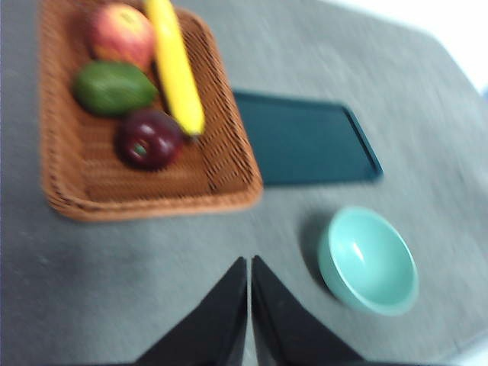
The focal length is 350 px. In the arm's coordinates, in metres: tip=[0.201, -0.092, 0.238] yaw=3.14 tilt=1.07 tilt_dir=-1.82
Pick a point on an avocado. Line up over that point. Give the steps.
Avocado: at (115, 87)
Where the gripper would land: below the image
Error right in the image ≈ -0.083 m
Error up in the image ≈ 0.236 m
Image right, in the arm's axes = (cos(yaw), sin(yaw)) = (cos(3.14), sin(3.14)) = (-1.000, 0.002)
Image up, in the arm's axes = (-sin(yaw), cos(yaw)) = (-0.002, -1.000)
Move = error right * image right + error up * image up = -0.083 * (-1.000, 0.002) + 0.236 * (-0.002, -1.000) = (0.083, -0.236) m
Goal = tip + move = (0.201, -0.092) + (0.083, -0.236) = (0.284, -0.328) m
Distance to move = sqrt(0.083^2 + (-0.236)^2) = 0.250 m
Lined up before the move (within 0.02 m)? 0.250 >= 0.02, so no
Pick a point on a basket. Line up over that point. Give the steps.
Basket: at (77, 184)
Where the gripper would land: below the image
Error right in the image ≈ -0.090 m
Error up in the image ≈ 0.140 m
Image right, in the arm's axes = (cos(yaw), sin(yaw)) = (cos(3.14), sin(3.14)) = (-1.000, 0.002)
Image up, in the arm's axes = (-sin(yaw), cos(yaw)) = (-0.002, -1.000)
Move = error right * image right + error up * image up = -0.090 * (-1.000, 0.002) + 0.140 * (-0.002, -1.000) = (0.090, -0.140) m
Goal = tip + move = (0.201, -0.092) + (0.090, -0.140) = (0.291, -0.232) m
Distance to move = sqrt(0.090^2 + (-0.140)^2) = 0.166 m
Lined up before the move (within 0.02 m)? 0.166 >= 0.02, so no
